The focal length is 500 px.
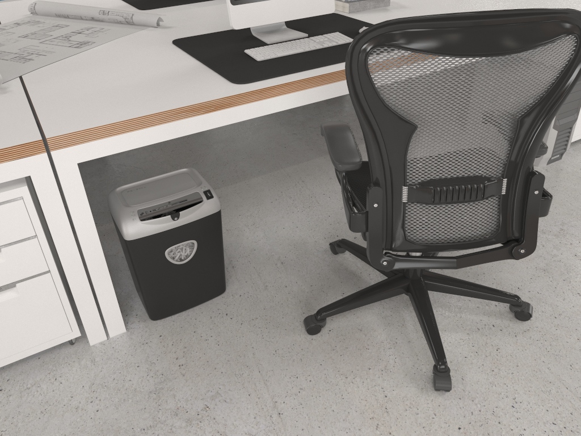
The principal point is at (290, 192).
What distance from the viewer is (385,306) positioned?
184 centimetres

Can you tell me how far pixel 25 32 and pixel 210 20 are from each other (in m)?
0.88

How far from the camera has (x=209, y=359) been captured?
1664 mm

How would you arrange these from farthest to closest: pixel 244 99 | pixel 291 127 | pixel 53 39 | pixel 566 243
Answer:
pixel 291 127 → pixel 53 39 → pixel 566 243 → pixel 244 99

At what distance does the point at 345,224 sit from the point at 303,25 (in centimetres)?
93

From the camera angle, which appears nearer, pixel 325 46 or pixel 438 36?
pixel 438 36

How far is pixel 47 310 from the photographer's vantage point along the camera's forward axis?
5.21ft

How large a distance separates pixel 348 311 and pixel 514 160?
0.81 metres

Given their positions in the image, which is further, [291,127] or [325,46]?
[291,127]

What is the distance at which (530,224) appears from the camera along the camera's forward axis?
1.38 meters

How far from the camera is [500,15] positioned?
1.08 meters

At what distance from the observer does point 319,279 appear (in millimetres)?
1977

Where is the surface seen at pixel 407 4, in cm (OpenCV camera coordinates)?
(61, -98, 261)

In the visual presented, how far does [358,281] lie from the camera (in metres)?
1.96

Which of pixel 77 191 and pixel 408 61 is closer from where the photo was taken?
pixel 408 61

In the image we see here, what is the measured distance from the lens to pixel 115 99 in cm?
159

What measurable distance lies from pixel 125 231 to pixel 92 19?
1470 mm

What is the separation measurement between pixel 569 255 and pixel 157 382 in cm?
166

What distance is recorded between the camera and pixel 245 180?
266 cm

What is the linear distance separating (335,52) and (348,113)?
1.48 meters

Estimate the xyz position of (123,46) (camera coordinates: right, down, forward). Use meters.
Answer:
(-0.70, -0.61, 2.12)

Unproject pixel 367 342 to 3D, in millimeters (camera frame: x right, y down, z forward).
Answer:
(262, 507, 1699)

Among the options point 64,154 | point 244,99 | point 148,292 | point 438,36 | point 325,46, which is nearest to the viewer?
point 438,36
